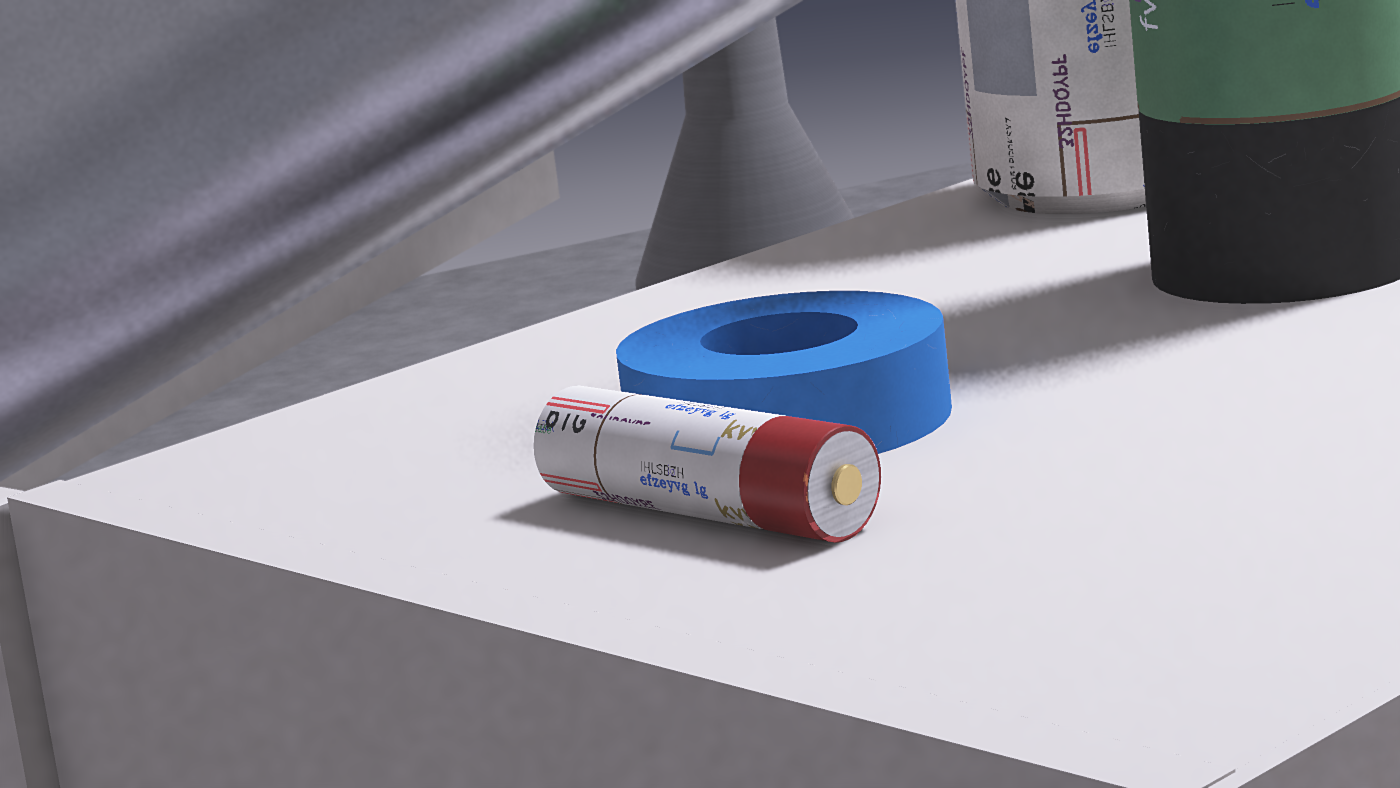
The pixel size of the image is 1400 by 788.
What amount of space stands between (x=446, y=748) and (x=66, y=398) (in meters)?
0.250

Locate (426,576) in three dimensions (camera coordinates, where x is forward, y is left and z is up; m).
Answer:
(0.563, 0.049, -0.033)

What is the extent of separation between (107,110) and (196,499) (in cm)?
34.1

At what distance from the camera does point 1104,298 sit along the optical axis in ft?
2.301

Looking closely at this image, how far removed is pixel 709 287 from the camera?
29.76 inches

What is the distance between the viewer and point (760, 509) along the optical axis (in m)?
0.556

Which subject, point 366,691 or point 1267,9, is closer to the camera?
point 366,691

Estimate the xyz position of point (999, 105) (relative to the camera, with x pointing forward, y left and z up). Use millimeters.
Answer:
(784, -75, 72)

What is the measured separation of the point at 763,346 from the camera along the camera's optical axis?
645mm

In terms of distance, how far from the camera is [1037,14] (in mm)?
769

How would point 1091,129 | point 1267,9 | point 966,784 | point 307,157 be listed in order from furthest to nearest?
point 1091,129, point 1267,9, point 966,784, point 307,157

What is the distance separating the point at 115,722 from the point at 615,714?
162 mm

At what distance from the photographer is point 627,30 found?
1.010ft

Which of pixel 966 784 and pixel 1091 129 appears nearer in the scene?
pixel 966 784

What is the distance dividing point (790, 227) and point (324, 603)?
1.311ft

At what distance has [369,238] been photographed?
31.8 cm

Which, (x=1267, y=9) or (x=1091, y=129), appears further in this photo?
(x=1091, y=129)

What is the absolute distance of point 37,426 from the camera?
0.315 m

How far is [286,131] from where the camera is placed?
0.985 ft

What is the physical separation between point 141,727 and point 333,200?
34.4cm

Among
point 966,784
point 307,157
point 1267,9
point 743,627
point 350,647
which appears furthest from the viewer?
point 1267,9

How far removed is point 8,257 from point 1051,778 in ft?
0.654

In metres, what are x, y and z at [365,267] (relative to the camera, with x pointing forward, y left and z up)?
(5.171, 0.554, 0.209)
